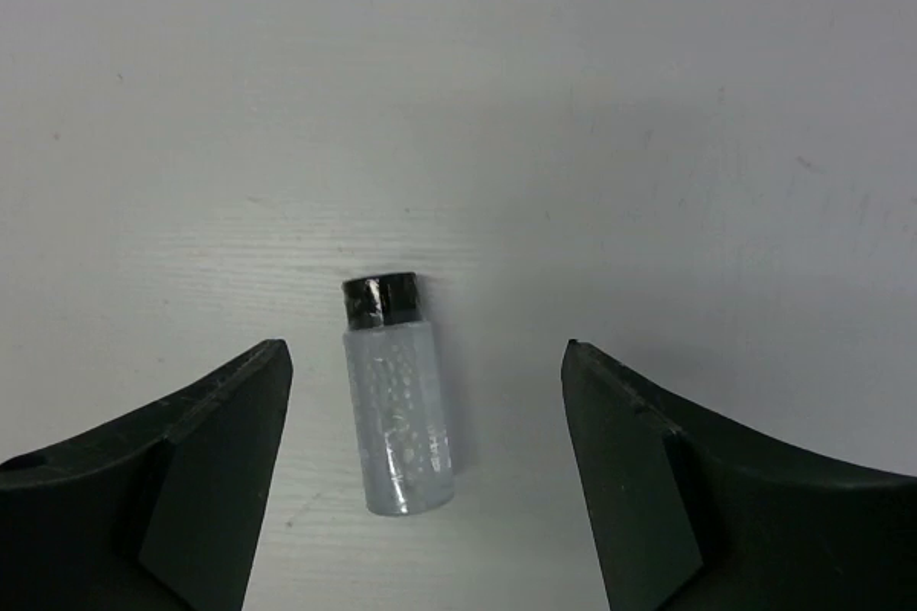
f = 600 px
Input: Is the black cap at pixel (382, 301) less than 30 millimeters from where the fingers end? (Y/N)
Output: N
